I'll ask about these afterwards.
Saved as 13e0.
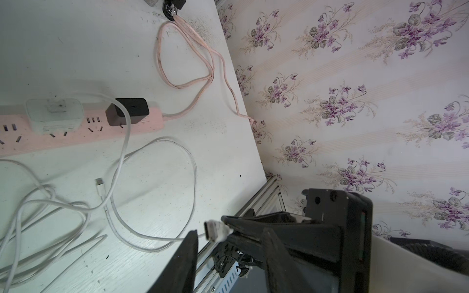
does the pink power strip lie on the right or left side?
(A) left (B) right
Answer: A
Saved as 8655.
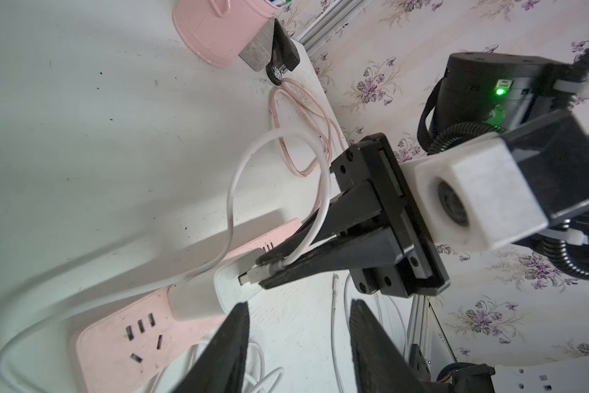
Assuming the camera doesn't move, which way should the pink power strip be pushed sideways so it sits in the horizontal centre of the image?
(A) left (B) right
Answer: B
